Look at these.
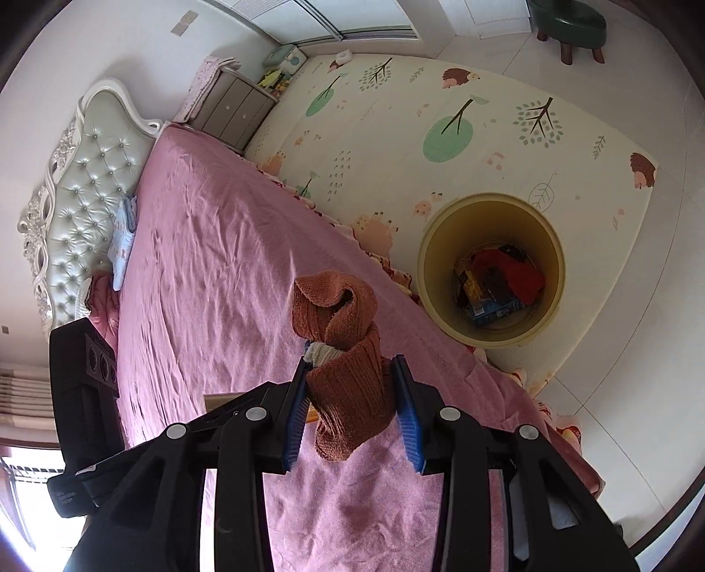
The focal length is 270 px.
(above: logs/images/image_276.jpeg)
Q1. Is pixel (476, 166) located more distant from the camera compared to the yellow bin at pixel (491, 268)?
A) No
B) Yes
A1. B) Yes

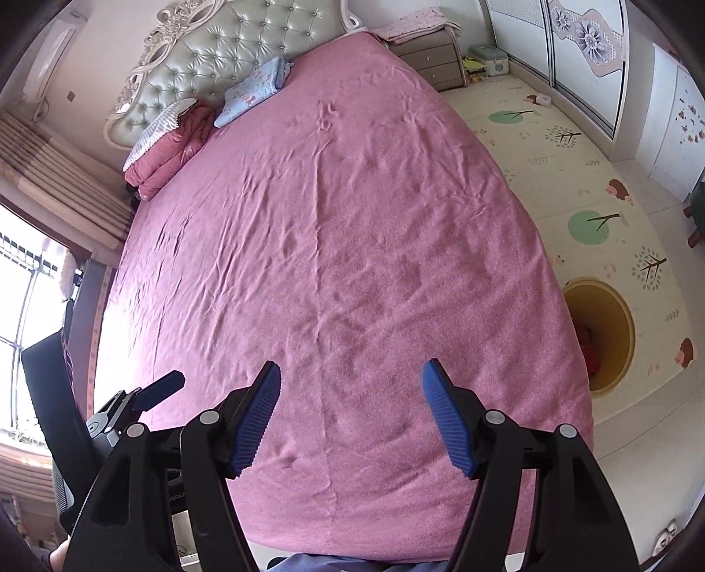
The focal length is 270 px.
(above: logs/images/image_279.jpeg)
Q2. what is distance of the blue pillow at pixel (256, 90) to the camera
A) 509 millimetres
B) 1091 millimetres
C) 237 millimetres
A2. B) 1091 millimetres

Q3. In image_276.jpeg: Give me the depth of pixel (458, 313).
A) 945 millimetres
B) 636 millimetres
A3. B) 636 millimetres

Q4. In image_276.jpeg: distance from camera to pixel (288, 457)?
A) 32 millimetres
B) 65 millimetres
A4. B) 65 millimetres

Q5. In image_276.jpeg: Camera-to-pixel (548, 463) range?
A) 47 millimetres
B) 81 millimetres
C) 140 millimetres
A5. A) 47 millimetres

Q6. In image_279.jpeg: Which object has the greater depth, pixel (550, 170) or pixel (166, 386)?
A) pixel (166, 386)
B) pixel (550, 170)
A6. B) pixel (550, 170)

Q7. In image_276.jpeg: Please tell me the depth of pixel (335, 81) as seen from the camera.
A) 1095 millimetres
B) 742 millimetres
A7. A) 1095 millimetres

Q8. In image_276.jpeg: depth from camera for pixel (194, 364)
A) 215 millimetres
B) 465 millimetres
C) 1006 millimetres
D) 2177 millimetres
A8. B) 465 millimetres

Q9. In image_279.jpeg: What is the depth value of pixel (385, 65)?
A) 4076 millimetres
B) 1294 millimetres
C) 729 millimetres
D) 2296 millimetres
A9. C) 729 millimetres

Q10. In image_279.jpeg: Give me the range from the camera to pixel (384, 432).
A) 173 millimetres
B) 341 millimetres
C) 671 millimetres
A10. B) 341 millimetres

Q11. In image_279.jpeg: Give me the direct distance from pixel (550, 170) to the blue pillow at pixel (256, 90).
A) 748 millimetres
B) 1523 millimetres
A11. B) 1523 millimetres

